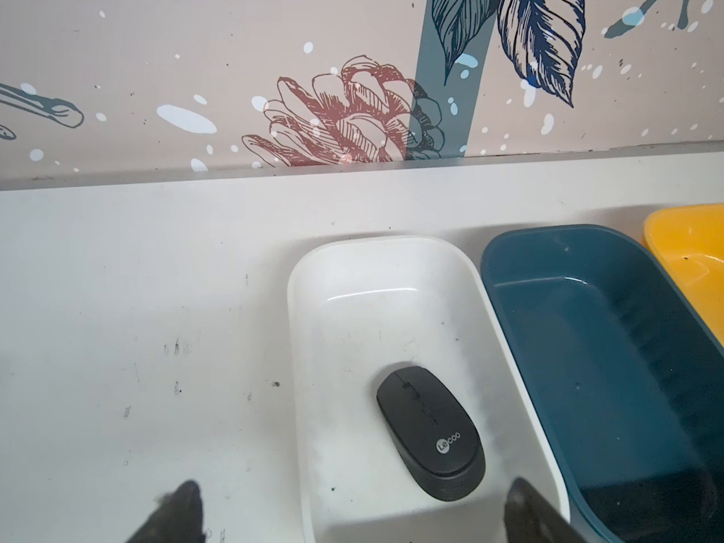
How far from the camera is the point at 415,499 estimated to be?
0.920 feet

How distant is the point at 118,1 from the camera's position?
14.40 inches

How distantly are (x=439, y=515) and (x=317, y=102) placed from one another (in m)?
0.426

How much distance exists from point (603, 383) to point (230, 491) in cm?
32.5

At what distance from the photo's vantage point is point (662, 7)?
0.460 metres

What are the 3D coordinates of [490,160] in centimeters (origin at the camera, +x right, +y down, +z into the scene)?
(18.4, -15.0, 55.8)

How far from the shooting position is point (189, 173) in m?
0.500

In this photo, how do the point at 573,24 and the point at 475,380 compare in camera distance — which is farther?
the point at 573,24

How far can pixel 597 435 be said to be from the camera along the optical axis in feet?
1.036

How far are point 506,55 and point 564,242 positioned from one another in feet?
0.785

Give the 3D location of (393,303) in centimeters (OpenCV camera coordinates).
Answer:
(3.0, 3.0, 37.8)

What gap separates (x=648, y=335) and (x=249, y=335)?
0.367m

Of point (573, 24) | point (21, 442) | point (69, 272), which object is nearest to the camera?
point (21, 442)

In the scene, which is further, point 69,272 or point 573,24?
point 573,24

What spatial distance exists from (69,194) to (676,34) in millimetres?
759

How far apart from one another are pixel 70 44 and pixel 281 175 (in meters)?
0.247

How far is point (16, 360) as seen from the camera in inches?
12.71

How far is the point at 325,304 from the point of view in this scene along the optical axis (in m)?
0.366

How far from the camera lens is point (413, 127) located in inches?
20.38

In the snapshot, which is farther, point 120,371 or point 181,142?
point 181,142

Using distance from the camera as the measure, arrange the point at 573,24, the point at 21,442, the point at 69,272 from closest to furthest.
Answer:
the point at 21,442 → the point at 69,272 → the point at 573,24

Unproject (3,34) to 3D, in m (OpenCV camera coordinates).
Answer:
(-0.352, -0.218, 0.366)

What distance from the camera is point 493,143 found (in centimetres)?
55.5
